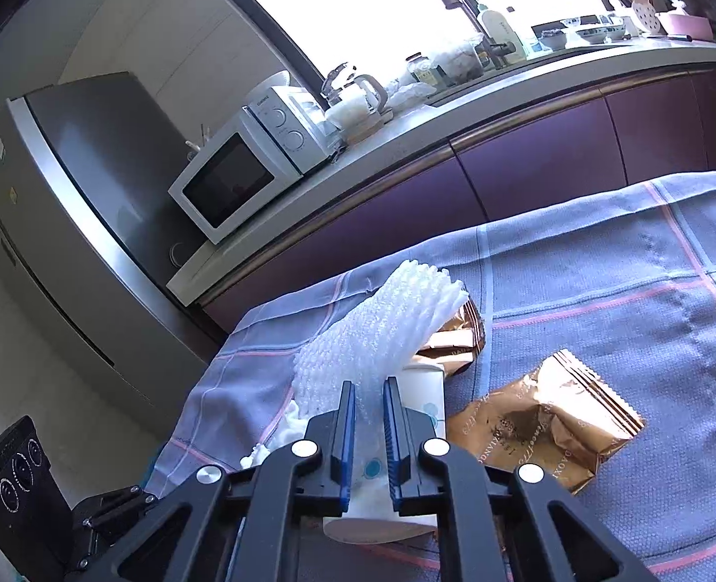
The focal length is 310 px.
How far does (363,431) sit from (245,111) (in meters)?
0.759

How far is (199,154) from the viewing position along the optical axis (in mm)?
703

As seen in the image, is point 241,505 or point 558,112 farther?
point 558,112

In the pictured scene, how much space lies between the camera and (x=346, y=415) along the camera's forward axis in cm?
9.6

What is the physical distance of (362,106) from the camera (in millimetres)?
700

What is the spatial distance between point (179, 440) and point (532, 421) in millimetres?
397

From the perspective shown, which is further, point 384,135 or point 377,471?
point 384,135

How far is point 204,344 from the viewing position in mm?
781

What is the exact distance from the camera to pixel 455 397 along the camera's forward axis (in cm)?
16.7

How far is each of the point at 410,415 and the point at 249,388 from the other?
25.1 centimetres

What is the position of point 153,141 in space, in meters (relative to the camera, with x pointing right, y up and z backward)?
(-0.746, 0.565, -0.850)

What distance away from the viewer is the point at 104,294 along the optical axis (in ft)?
2.113

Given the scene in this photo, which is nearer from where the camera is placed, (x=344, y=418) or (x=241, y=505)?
(x=241, y=505)

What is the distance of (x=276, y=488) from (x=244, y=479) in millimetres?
17

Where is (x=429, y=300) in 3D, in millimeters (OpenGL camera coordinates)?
(32, -4, -137)

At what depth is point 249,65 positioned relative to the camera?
33.20 inches

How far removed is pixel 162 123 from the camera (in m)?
0.910

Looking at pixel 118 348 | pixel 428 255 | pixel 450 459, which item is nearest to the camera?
pixel 450 459

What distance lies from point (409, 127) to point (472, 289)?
15.54 inches

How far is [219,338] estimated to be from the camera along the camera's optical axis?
829 mm

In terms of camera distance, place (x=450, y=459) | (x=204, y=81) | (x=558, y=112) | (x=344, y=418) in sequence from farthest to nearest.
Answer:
(x=204, y=81) → (x=558, y=112) → (x=344, y=418) → (x=450, y=459)

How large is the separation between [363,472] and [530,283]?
164mm

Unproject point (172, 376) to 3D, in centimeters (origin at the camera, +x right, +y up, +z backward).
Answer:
(-59.1, -25.8, -82.5)
